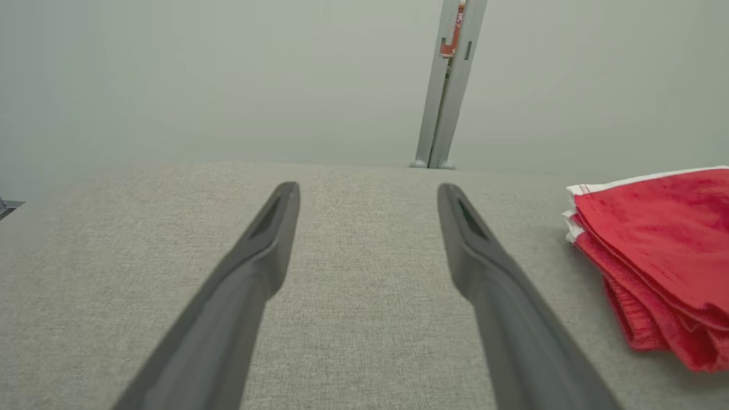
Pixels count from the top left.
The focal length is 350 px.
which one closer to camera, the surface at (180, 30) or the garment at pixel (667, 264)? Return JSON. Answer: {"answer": "garment at pixel (667, 264)"}
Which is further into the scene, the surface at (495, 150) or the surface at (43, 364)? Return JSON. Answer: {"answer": "surface at (495, 150)"}
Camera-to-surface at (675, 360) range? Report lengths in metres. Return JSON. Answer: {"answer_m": 0.240}
